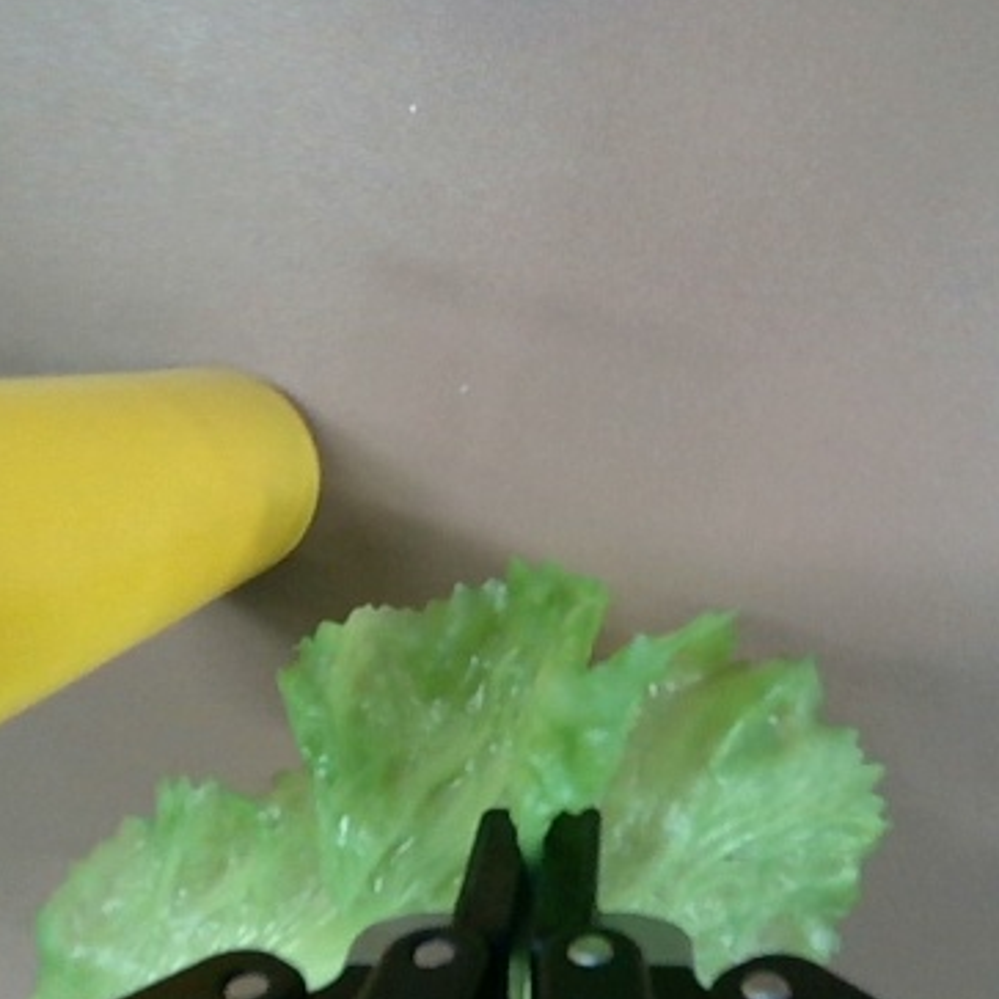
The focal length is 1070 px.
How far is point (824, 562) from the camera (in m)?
0.23
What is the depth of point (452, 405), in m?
0.23
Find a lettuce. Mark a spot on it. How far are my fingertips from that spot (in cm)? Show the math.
Where the fingertips would meet: pixel (544, 876), depth ≈ 16.4 cm
Lettuce: pixel (477, 703), depth ≈ 18.5 cm
Forward = object depth - fingertip depth = 18.5 - 16.4 = 2.1 cm
Right of the fingertips ≈ -1.3 cm
Down from the fingertips ≈ -2.3 cm
Straight-line distance = √(forward² + right² + down²) = √(2.1² + (-1.3)² + (-2.3)²) = 3.4 cm
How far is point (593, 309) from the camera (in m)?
0.23
